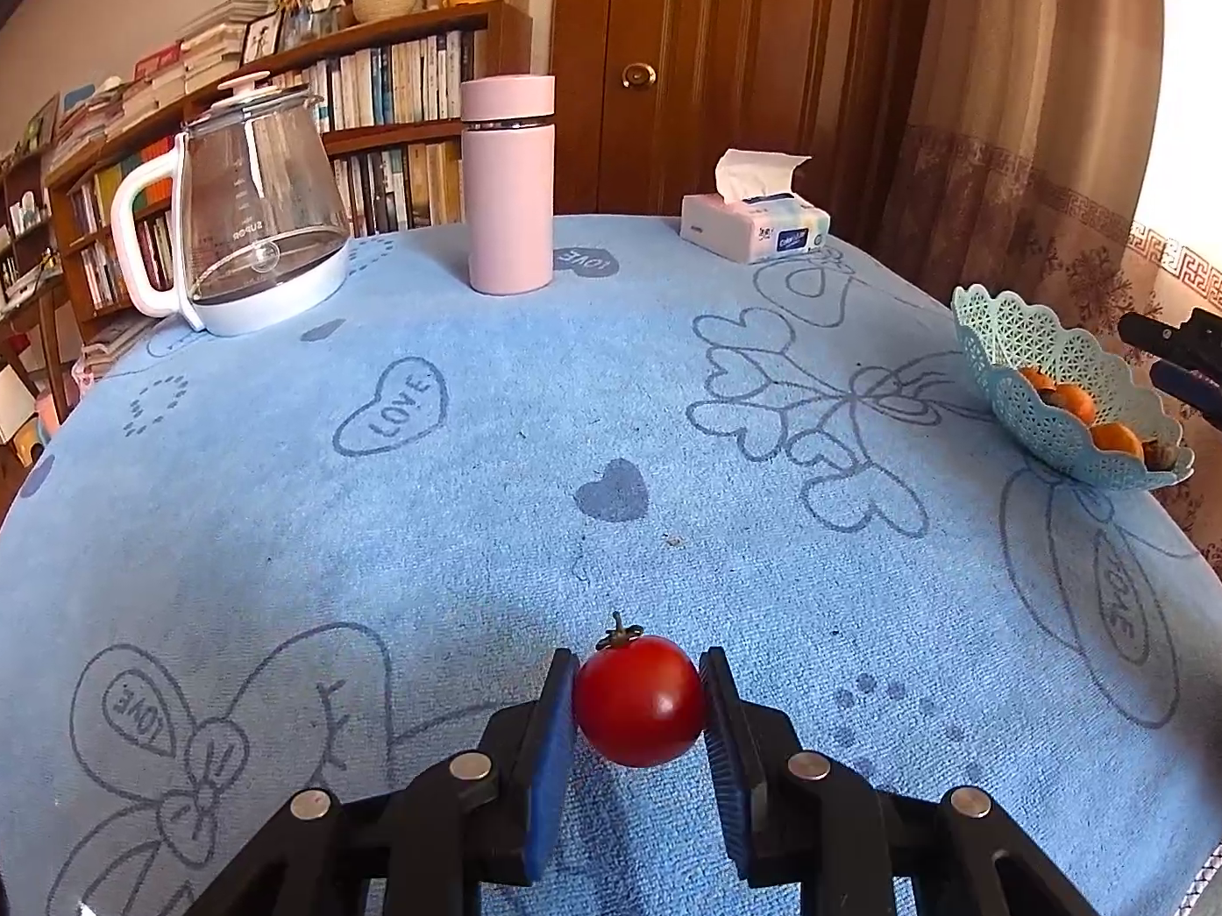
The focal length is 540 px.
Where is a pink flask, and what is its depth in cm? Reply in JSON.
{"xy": [510, 135], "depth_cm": 27.0}
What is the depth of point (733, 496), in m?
0.223
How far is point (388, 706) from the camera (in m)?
0.145
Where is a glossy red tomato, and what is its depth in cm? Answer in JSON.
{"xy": [636, 697], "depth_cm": 10.4}
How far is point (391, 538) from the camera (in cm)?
19.1
